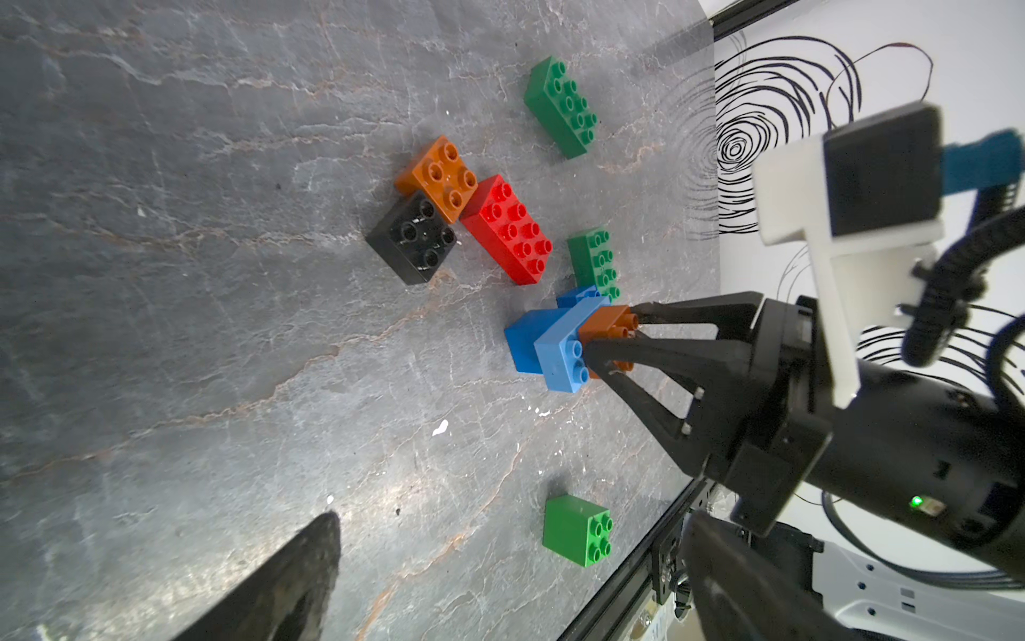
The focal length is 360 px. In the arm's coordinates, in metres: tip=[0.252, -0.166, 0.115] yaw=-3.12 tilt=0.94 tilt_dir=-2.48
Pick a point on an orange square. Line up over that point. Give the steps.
Orange square: pixel (435, 174)
Where the gripper would land: (339, 445)
Gap right in the image ≈ 0.039 m
Gap up in the image ≈ 0.125 m
Image right, in the arm's axes = (cos(yaw), sin(yaw)) = (cos(-3.12), sin(-3.12)) = (-1.000, -0.022)
Image up, in the arm's axes = (-sin(yaw), cos(yaw)) = (0.022, -1.000)
Move = gap right × image right + gap up × image up = 0.039 × (-1.000, -0.022) + 0.125 × (0.022, -1.000) = (-0.036, -0.126) m
New position = tip + move = (0.252, -0.166) + (-0.036, -0.126) = (0.216, -0.292) m
Distance to move = √((-0.036)² + (-0.126)²) = 0.131 m
Lined up before the move (within 0.02 m)? 0.131 ≥ 0.02, so no
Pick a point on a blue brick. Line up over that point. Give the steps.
Blue brick: pixel (557, 348)
Where the gripper would land: (339, 445)
Gap right in the image ≈ 0.098 m
Gap up in the image ≈ 0.041 m
Image right, in the arm's axes = (cos(yaw), sin(yaw)) = (cos(-3.12), sin(-3.12)) = (-1.000, -0.022)
Image up, in the arm's axes = (-sin(yaw), cos(yaw)) = (0.022, -1.000)
Move = gap right × image right + gap up × image up = 0.098 × (-1.000, -0.022) + 0.041 × (0.022, -1.000) = (-0.097, -0.043) m
New position = tip + move = (0.252, -0.166) + (-0.097, -0.043) = (0.155, -0.209) m
Distance to move = √((-0.097)² + (-0.043)²) = 0.106 m
Lined up before the move (within 0.02 m)? 0.106 ≥ 0.02, so no
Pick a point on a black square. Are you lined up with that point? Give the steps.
Black square: pixel (411, 239)
Where the gripper would land: (339, 445)
Gap right in the image ≈ 0.024 m
Gap up in the image ≈ 0.092 m
Image right, in the arm's axes = (cos(yaw), sin(yaw)) = (cos(-3.12), sin(-3.12)) = (-1.000, -0.022)
Image up, in the arm's axes = (-sin(yaw), cos(yaw)) = (0.022, -1.000)
Move = gap right × image right + gap up × image up = 0.024 × (-1.000, -0.022) + 0.092 × (0.022, -1.000) = (-0.022, -0.093) m
New position = tip + move = (0.252, -0.166) + (-0.022, -0.093) = (0.230, -0.259) m
Distance to move = √((-0.022)² + (-0.093)²) = 0.096 m
Lined up (within 0.02 m)? 0.096 ≥ 0.02, so no
